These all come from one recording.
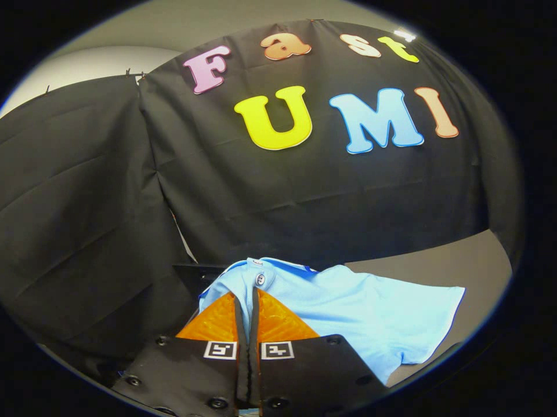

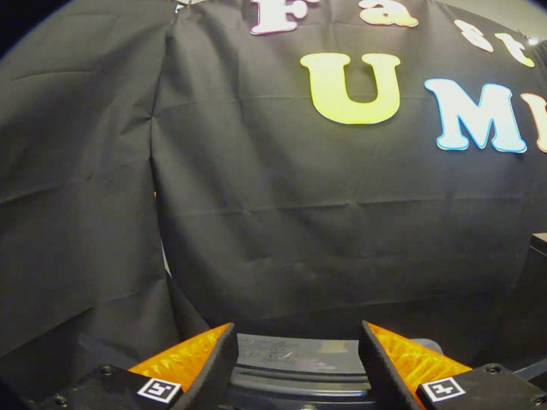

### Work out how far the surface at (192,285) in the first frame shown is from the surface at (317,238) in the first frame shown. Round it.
25 in

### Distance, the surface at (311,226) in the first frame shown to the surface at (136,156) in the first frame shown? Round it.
38 in

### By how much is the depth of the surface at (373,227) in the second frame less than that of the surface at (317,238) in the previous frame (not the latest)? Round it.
8 in

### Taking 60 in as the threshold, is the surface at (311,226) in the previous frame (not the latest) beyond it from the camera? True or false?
false

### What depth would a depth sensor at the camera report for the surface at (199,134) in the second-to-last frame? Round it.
31 in

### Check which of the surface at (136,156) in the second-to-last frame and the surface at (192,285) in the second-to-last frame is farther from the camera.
the surface at (136,156) in the second-to-last frame

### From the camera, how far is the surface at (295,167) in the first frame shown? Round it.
32 in

